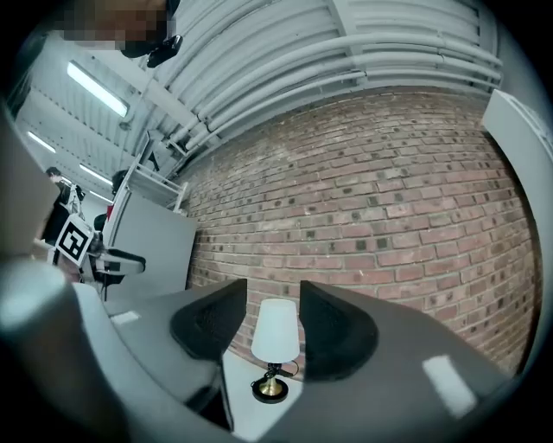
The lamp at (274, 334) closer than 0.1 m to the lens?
no
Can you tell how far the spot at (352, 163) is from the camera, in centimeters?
55.7 cm.
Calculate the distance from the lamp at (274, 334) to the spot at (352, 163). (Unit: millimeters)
About 762 mm apart.
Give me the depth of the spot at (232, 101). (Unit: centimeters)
Approximately 119.2 cm.
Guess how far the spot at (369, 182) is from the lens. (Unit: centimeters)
It's 48.9 cm away.
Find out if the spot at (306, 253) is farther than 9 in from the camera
yes
